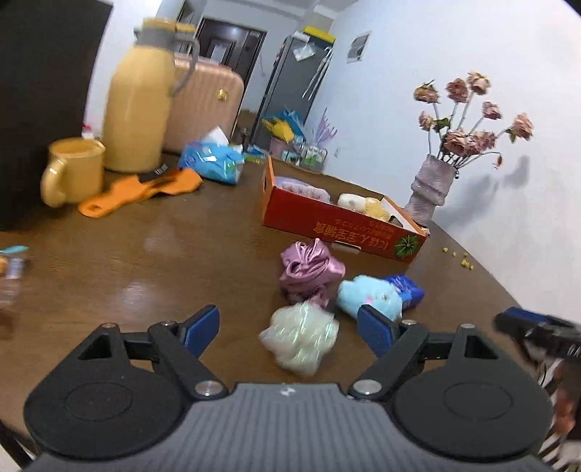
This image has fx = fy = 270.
estimated 3D distance, the blue tissue pack at (x=408, y=289) to pixel (x=288, y=223) (mm) = 222
estimated 3D distance, the red cardboard box at (x=341, y=222) to the blue wipes pack at (x=212, y=162) (mm) = 290
estimated 3D distance, the orange strap at (x=138, y=191) to the light blue plush at (x=370, y=294) (mm) = 385
estimated 3D distance, pixel (x=401, y=245) to pixel (x=489, y=184) (mm) = 630
estimated 3D distance, pixel (x=443, y=114) to pixel (x=410, y=146) (mm) = 278
estimated 3D distance, pixel (x=176, y=275) to pixel (x=324, y=17) (mm) = 4118
further back: the light blue plush at (x=370, y=294) or the red cardboard box at (x=341, y=222) = red cardboard box
